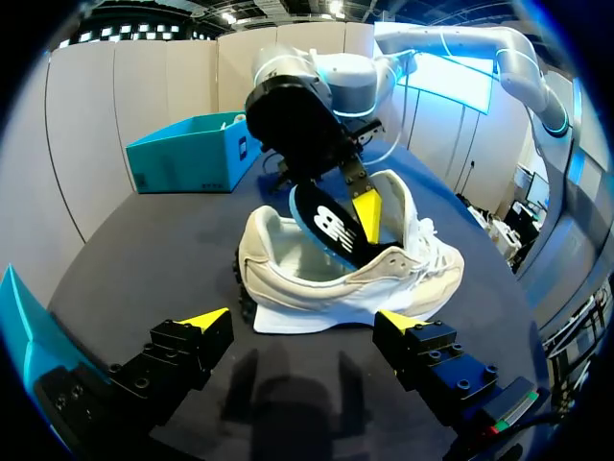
The camera sees the spot at pixel x=418, y=91 at a depth of 143.5 centimeters.
Seen from the camera, of the spot at pixel x=383, y=299 and the spot at pixel x=423, y=172 the further one is the spot at pixel x=423, y=172.
Seen from the camera, the spot at pixel x=190, y=154 lies at a depth of 34.9 centimeters.
The spot at pixel x=218, y=385 lies at roughly 14.4 centimeters from the camera.
